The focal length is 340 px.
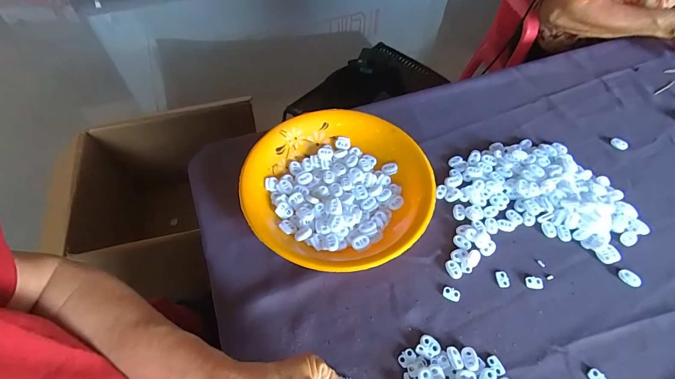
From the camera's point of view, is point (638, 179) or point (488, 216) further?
point (638, 179)

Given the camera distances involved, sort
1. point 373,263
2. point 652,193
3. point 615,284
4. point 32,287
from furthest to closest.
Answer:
point 652,193
point 615,284
point 373,263
point 32,287

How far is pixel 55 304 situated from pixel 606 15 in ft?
3.008

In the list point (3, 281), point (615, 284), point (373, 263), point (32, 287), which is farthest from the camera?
point (615, 284)

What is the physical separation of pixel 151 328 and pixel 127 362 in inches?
1.19

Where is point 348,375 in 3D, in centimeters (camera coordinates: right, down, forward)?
(1.2, 19.0, 34.3)

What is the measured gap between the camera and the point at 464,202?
0.459 metres

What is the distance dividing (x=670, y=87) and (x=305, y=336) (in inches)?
30.30

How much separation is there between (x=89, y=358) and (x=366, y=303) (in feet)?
0.837

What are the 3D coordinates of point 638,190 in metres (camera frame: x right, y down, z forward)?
(0.431, 0.002, 0.483)

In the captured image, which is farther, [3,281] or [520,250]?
[520,250]

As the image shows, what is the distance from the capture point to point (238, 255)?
1.339ft

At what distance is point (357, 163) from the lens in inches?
18.71

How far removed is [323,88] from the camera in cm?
88.0

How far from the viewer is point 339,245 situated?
0.401m

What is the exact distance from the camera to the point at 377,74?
85.7cm

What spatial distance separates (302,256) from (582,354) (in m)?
0.319

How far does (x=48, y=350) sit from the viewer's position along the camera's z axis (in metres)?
0.229

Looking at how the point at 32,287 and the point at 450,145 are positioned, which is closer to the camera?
the point at 32,287

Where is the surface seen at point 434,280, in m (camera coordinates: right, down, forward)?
(0.115, 0.108, 0.400)

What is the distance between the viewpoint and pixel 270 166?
46.5 cm

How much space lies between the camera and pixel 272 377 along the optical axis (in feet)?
0.861

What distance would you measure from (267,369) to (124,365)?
11.8cm
